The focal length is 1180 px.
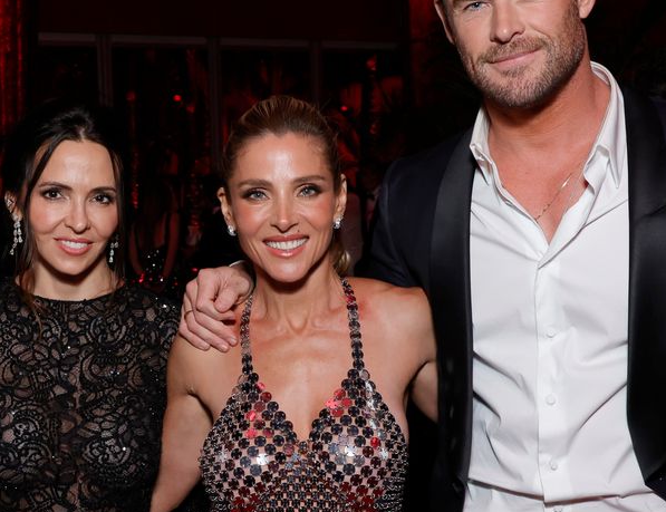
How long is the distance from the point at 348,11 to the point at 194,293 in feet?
30.3

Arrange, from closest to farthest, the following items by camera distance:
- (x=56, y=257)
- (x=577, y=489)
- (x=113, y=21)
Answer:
(x=577, y=489) → (x=56, y=257) → (x=113, y=21)

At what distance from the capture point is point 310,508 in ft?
7.38

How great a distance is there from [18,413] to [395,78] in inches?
380

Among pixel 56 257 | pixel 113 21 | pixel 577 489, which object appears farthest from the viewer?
pixel 113 21

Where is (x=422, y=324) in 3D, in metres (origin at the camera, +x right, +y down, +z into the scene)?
(0.18, 0.14, 2.37)

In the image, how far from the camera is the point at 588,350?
1998 millimetres

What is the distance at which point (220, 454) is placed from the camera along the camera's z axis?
227 cm

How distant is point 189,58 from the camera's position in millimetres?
10787

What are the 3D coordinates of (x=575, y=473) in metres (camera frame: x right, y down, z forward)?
(0.40, 0.36, 1.98)

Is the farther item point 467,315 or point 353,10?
point 353,10

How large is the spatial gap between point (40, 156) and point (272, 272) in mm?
533

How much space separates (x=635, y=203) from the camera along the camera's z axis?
6.52 feet

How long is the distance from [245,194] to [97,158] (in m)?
0.32

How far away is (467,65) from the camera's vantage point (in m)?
2.10

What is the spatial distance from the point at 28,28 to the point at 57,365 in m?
5.92

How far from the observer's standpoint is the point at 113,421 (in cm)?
228

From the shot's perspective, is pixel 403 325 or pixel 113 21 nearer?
pixel 403 325

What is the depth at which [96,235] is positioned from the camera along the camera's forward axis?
239 centimetres

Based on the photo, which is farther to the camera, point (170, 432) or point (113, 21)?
point (113, 21)

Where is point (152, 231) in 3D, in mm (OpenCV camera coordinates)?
(-804, -110, 5248)

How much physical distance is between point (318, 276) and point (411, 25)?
7.94m

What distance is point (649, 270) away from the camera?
1.96m
